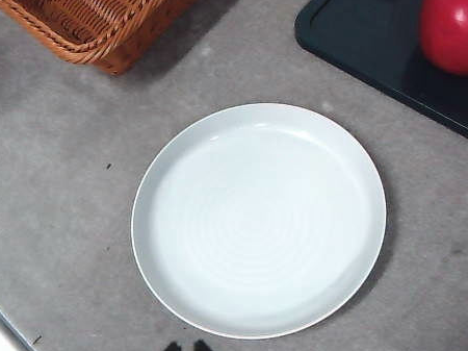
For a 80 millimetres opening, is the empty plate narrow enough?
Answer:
No.
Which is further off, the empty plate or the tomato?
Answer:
The empty plate.
